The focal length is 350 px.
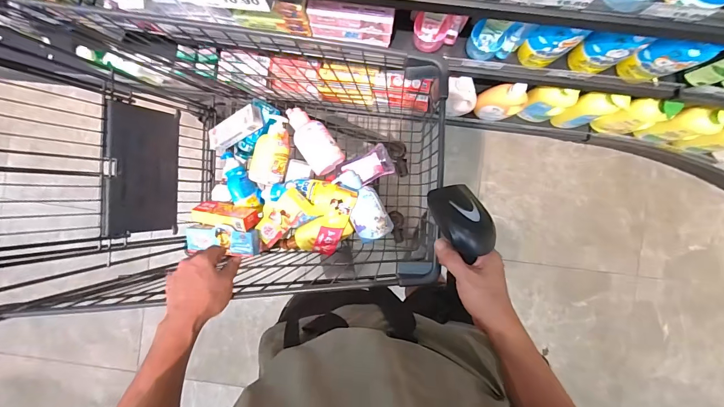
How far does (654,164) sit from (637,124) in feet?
1.34

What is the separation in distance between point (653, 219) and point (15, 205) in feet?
5.63

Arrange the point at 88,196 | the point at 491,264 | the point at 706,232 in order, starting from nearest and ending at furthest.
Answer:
the point at 491,264, the point at 88,196, the point at 706,232

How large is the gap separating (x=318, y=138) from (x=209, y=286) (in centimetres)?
43.1

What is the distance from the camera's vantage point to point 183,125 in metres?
0.80

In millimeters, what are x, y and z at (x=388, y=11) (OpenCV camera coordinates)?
(50, -362, 663)

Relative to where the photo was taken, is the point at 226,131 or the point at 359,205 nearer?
the point at 359,205

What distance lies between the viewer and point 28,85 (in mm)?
547

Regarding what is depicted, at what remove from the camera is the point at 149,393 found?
38.0 cm

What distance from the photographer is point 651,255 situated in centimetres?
123.8

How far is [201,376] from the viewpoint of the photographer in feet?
4.46

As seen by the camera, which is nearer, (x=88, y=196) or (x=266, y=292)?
(x=266, y=292)

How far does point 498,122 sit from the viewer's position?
108.9 cm

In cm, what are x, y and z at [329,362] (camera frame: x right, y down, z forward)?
(-3.4, 16.6, 36.7)

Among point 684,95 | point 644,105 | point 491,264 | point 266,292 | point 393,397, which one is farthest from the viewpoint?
point 644,105

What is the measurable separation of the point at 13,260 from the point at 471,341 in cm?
69.6

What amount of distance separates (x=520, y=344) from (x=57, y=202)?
28.88 inches

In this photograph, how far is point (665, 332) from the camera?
125.0cm

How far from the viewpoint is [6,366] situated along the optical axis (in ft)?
4.43

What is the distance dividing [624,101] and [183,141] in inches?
42.07

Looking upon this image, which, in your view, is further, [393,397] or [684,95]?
[684,95]

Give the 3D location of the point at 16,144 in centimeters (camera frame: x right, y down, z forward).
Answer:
(-52.5, -8.9, 53.3)

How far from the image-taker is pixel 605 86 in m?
0.85
